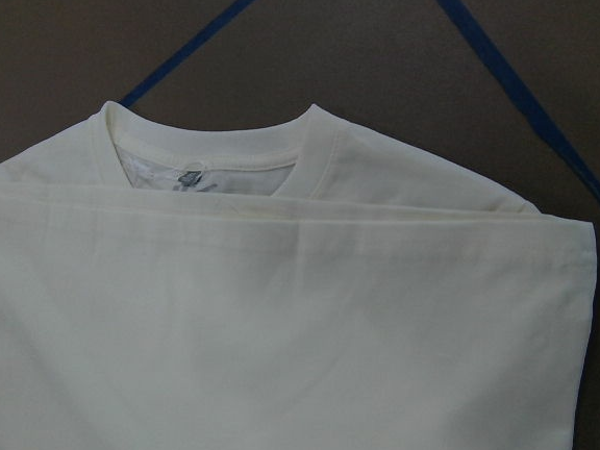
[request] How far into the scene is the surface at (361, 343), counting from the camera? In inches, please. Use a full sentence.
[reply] The estimated depth of the surface at (361, 343) from the camera is 11 in.
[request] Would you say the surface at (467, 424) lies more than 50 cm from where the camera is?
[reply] No
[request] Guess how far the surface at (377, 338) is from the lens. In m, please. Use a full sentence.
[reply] The depth of the surface at (377, 338) is 0.27 m.
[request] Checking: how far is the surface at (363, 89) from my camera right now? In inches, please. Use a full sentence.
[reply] The range from the camera to the surface at (363, 89) is 11 in.
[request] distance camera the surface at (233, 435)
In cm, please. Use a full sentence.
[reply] The distance from the camera to the surface at (233, 435) is 29 cm.
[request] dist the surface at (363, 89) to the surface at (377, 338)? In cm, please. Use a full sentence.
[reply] The distance of the surface at (363, 89) from the surface at (377, 338) is about 15 cm.
